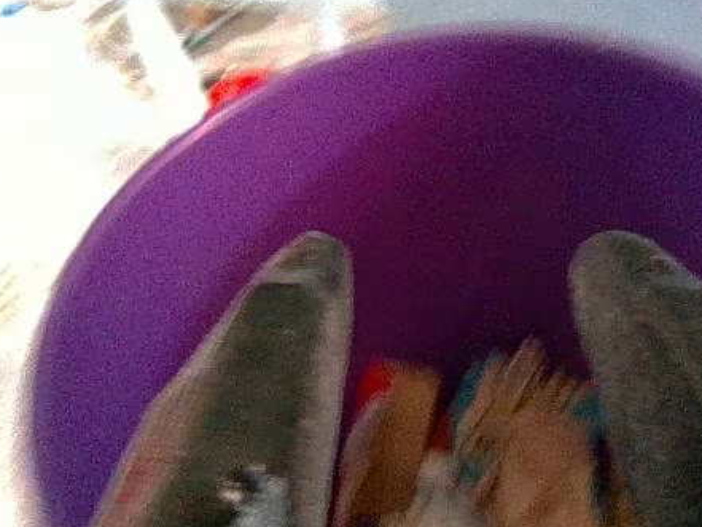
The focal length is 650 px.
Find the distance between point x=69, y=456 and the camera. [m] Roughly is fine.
Maybe 0.22 m.
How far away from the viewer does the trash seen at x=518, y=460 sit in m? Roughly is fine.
0.36 m, roughly.
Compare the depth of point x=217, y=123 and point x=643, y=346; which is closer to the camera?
Point x=643, y=346 is the nearer one.
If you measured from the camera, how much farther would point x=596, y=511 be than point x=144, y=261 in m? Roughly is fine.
Roughly 0.06 m farther from the camera.
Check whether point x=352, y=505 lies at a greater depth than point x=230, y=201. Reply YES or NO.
YES.
